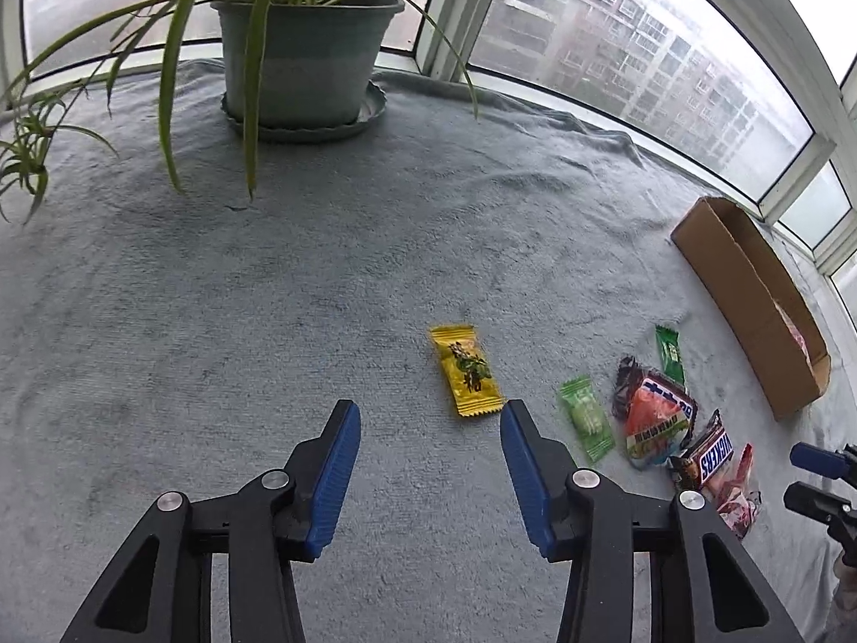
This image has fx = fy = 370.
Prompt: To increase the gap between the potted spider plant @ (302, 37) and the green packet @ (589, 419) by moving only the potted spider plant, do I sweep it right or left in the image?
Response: Left.

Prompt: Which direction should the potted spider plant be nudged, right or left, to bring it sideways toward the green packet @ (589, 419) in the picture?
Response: Right.

